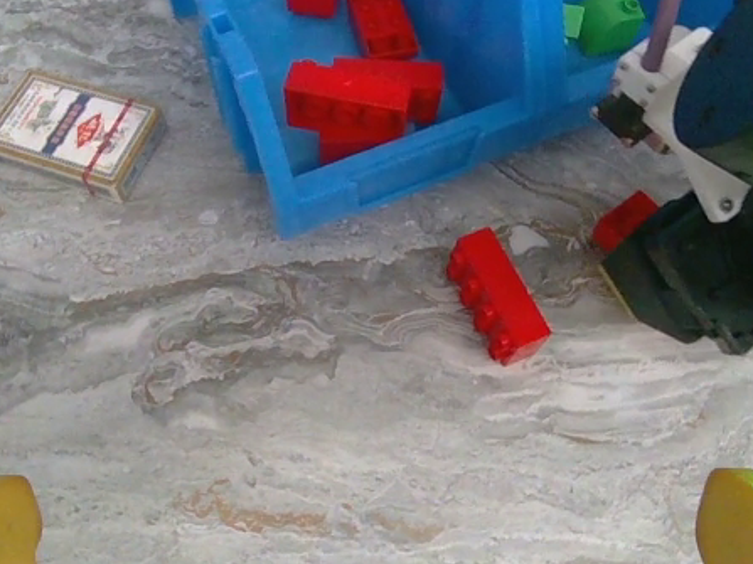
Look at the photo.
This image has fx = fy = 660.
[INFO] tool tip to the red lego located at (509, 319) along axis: 0.209 metres
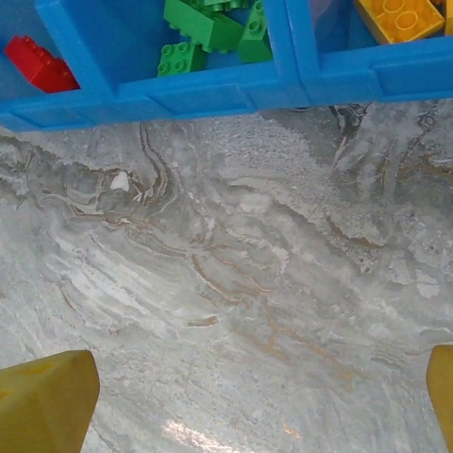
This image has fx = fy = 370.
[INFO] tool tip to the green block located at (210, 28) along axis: 0.241 metres
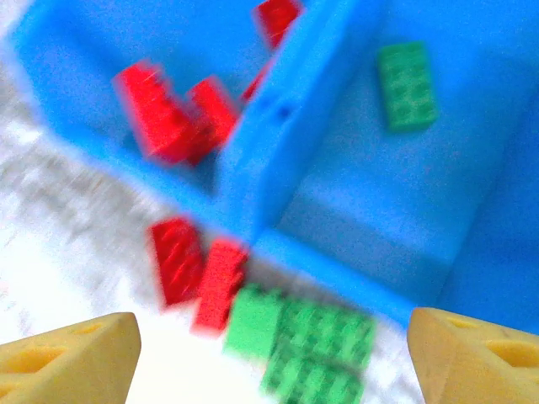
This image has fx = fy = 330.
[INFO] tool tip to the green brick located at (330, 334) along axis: 0.092 metres
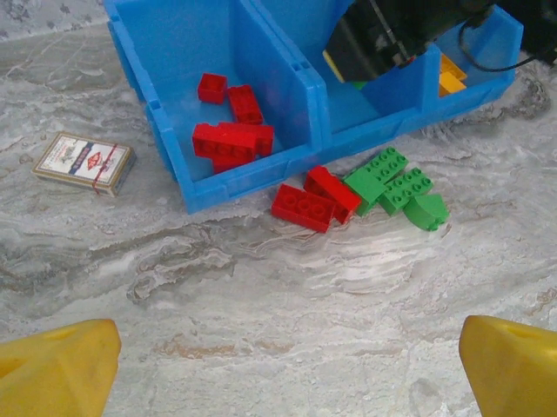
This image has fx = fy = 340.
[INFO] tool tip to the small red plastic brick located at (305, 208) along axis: 0.264 metres
